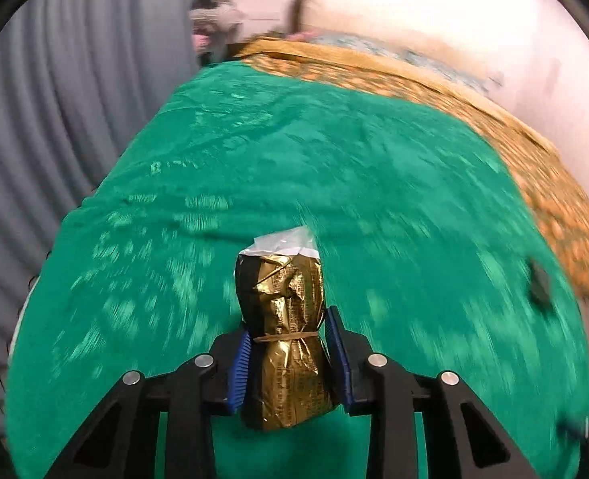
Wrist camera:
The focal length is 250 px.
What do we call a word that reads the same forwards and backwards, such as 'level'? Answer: A word that reads the same in both directions is called a palindrome.
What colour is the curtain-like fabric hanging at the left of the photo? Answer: Grey
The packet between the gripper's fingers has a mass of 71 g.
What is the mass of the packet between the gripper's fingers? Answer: The packet has a mass of 71 g.
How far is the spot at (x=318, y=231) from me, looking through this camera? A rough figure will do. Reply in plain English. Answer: The z-distance from the camera to the spot at (x=318, y=231) is 20 cm.
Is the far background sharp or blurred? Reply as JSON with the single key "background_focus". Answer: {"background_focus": "blurred"}
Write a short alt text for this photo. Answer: A black gripper holds a shiny packet above a patterned cloth-covered surface.
